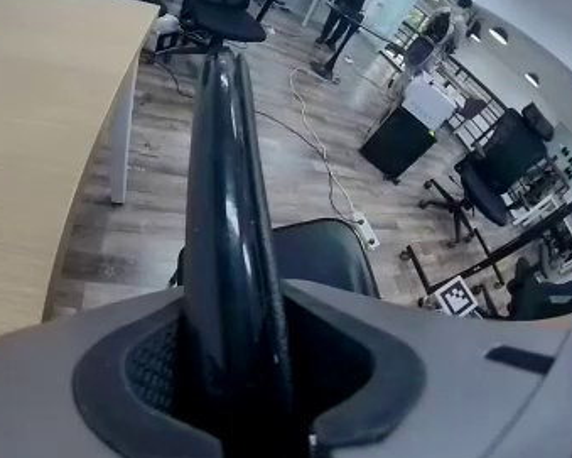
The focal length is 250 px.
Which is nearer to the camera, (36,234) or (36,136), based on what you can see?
(36,234)

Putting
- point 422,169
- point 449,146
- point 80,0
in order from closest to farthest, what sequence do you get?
point 80,0 < point 422,169 < point 449,146

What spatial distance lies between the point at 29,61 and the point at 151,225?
807 mm

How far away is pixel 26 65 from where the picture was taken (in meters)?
0.171

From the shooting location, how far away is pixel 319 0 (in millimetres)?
3568

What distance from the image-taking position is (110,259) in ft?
2.616

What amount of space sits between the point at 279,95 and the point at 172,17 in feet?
3.487

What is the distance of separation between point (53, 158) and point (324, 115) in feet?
7.284

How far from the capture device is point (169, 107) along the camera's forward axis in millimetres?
1258

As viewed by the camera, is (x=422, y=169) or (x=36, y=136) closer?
(x=36, y=136)

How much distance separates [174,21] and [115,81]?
1.824m

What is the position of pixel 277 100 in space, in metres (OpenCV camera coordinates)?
(-0.047, -1.016, 1.862)

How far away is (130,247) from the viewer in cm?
85.6

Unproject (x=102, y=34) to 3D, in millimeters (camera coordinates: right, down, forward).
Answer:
(-285, -293, 256)

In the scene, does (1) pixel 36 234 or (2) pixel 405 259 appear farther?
(2) pixel 405 259

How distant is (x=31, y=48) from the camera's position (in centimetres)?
18.1

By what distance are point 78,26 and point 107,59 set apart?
0.412ft

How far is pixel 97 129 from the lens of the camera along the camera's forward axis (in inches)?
7.88

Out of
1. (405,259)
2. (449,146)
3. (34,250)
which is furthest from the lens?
(449,146)

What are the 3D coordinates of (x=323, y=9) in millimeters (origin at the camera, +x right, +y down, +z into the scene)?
(898, -4166, 3815)

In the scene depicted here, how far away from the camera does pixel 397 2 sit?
4.195 meters

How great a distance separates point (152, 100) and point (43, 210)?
55.67 inches

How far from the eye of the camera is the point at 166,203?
1004mm
